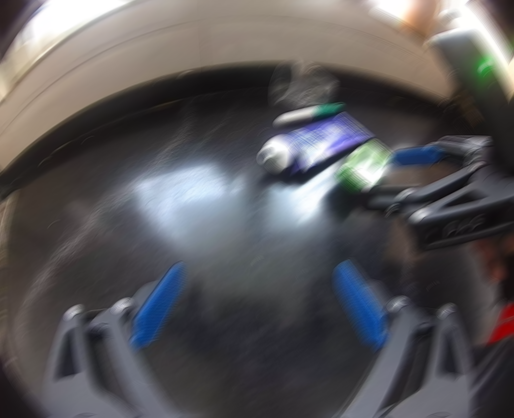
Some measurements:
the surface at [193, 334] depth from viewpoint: 4.3 inches.
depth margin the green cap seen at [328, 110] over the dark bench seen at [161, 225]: 2.8 inches.
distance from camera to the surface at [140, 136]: 7.9 inches.
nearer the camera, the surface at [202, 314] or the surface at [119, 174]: The surface at [202, 314].
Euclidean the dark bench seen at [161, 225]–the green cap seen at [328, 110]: 9.0 inches.
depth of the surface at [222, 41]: 7.4 inches.
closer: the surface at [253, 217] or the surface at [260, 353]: The surface at [260, 353].
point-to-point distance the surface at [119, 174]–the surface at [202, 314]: 6.5 inches.
